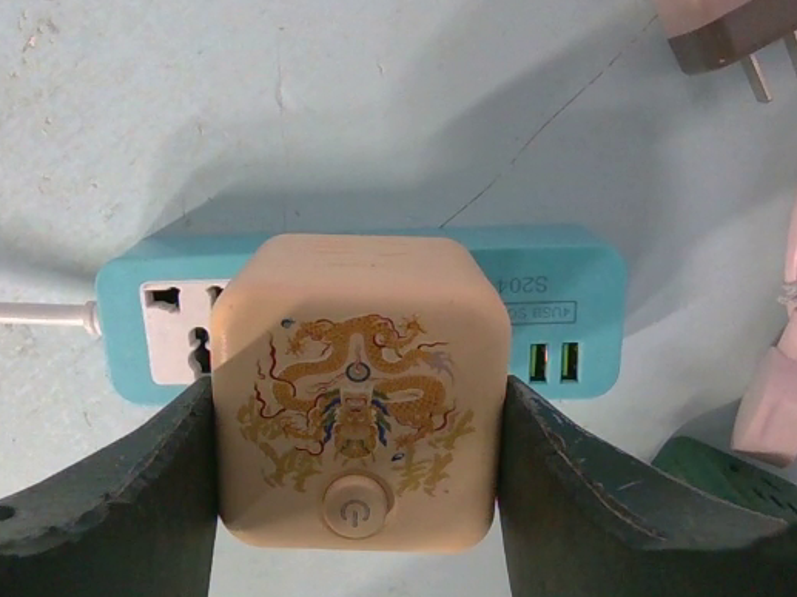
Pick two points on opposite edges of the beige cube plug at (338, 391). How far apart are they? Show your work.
Real size ~ 5.4 cm
Edges: (214, 387), (503, 398)
Apparent size = sqrt((503 - 214)**2 + (398 - 387)**2) = 289 px
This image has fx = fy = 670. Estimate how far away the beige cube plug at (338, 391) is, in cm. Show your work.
Distance from the camera = focal length * real size / apparent size = 670 * 5.4 / 289 = 12.5 cm
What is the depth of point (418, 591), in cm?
26.3
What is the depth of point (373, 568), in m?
0.261
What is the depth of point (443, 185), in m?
0.217
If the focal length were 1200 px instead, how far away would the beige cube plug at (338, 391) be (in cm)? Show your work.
Distance from the camera = focal length * real size / apparent size = 1200 * 5.4 / 289 = 22.4 cm
